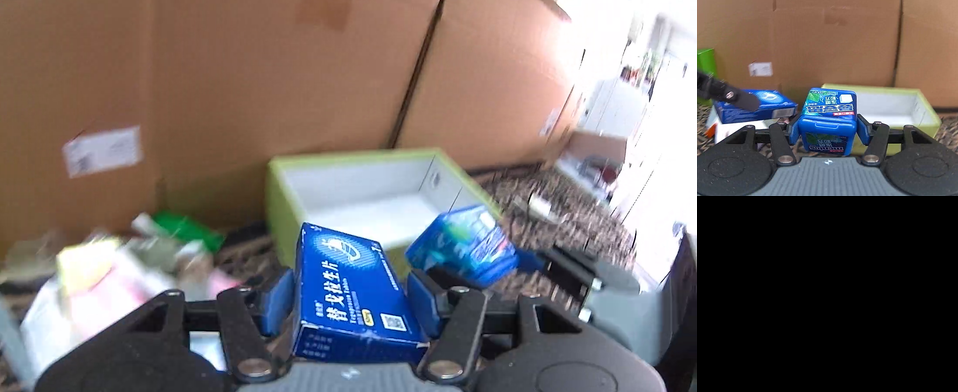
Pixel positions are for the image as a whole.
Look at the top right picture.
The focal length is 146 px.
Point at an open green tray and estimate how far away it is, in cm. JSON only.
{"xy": [929, 115], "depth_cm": 26.7}
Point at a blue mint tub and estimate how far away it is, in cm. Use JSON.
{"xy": [829, 119], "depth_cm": 10.9}
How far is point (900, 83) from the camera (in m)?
0.388
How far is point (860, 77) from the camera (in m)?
0.402
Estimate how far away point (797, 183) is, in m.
0.042
